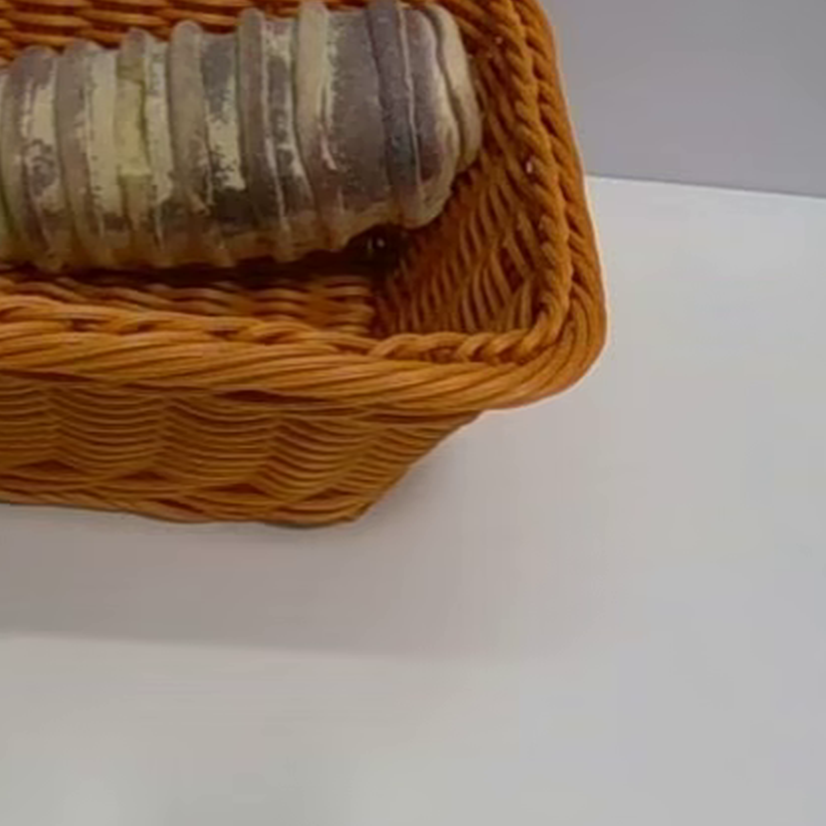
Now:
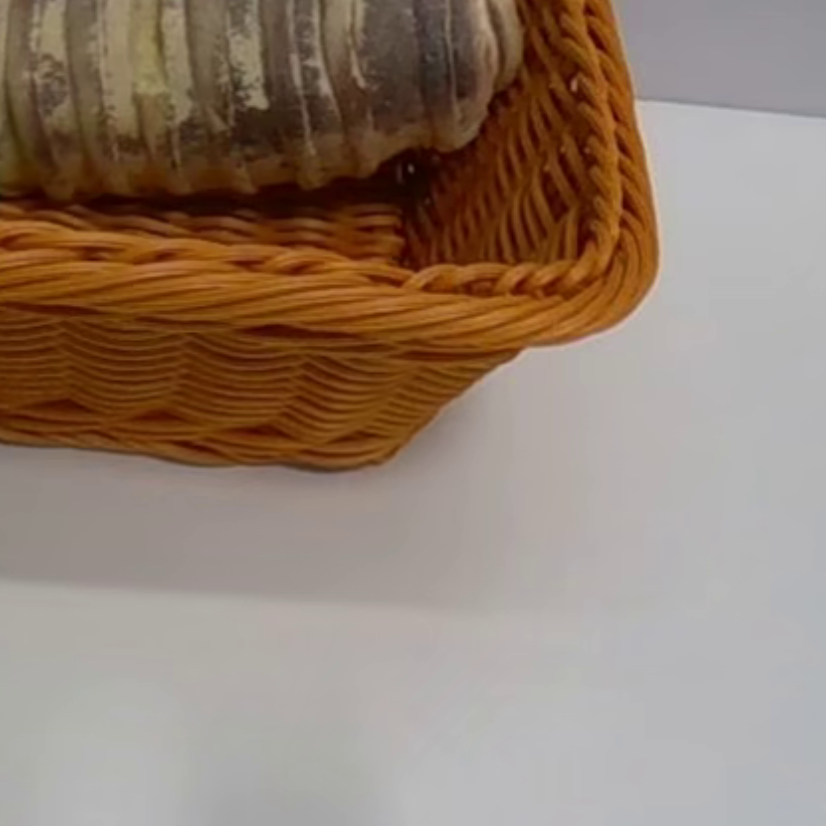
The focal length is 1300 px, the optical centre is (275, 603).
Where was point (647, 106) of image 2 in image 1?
[606, 182]
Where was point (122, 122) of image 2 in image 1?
[108, 201]
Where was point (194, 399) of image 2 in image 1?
[175, 459]
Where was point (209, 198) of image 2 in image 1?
[190, 271]
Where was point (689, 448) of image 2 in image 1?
[647, 504]
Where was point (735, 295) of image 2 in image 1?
[690, 360]
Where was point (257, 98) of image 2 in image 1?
[234, 179]
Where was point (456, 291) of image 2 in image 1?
[419, 358]
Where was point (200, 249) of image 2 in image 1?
[179, 321]
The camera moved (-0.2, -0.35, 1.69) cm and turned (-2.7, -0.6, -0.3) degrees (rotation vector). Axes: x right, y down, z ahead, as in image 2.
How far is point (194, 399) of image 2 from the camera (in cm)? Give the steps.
Same point in image 1: (175, 459)
Lens distortion: small
Corrected for the turn = (175, 459) rotated by (2.7, 0.6, 0.3) degrees = (189, 396)
Disparity in x = 189 - 194 = -5 px, too small to triangulate
Estimated depth ≈ 30.4 cm
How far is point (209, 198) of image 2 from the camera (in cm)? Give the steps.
Same point in image 1: (190, 271)
Lens distortion: small
Corrected for the turn = (190, 271) rotated by (2.7, 0.6, 0.3) degrees = (205, 205)
Disparity in y = 205 - 198 = 7 px, too small to triangulate
Estimated depth ≈ 37.3 cm
